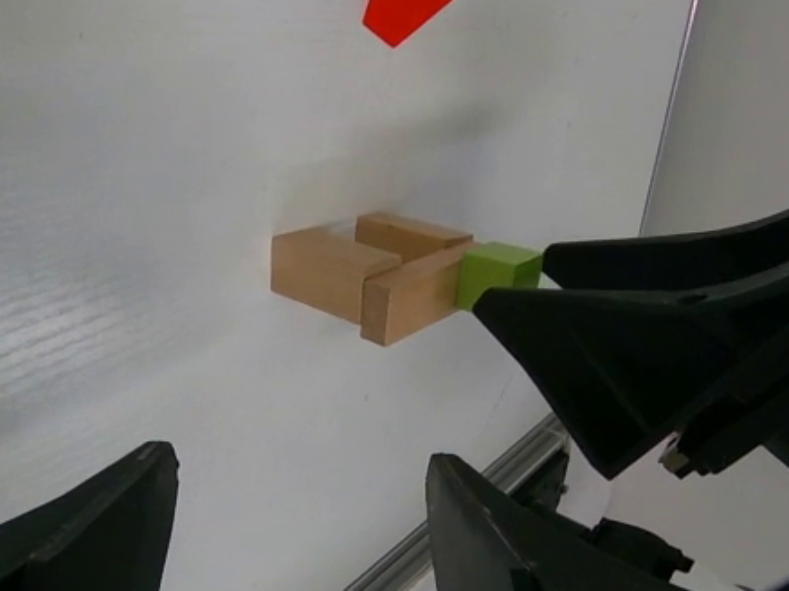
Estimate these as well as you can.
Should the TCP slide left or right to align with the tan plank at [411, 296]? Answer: For the tan plank at [411, 296], it's right.
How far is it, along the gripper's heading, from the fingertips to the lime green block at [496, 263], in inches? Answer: I'd say 5.4 in.
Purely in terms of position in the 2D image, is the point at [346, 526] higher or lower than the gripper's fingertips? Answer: In the 2D image, the point at [346, 526] appears lower than the gripper's fingertips.
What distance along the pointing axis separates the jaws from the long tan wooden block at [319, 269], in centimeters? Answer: 13.3 cm along the approach axis.
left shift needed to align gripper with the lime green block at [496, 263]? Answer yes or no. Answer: No
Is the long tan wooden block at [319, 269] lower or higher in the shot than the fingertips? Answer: In the shot, the long tan wooden block at [319, 269] appears higher than the fingertips.
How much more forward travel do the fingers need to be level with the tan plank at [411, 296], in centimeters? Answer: That'd be 11.8 cm.
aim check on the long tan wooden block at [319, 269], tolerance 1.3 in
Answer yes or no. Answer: No
